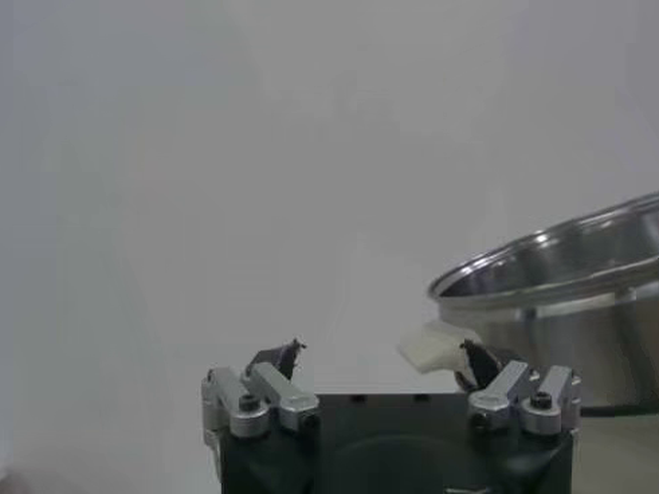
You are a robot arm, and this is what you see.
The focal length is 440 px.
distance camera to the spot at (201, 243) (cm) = 64.7
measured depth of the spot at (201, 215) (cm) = 64.6
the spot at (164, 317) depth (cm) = 64.8
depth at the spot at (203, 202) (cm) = 64.5
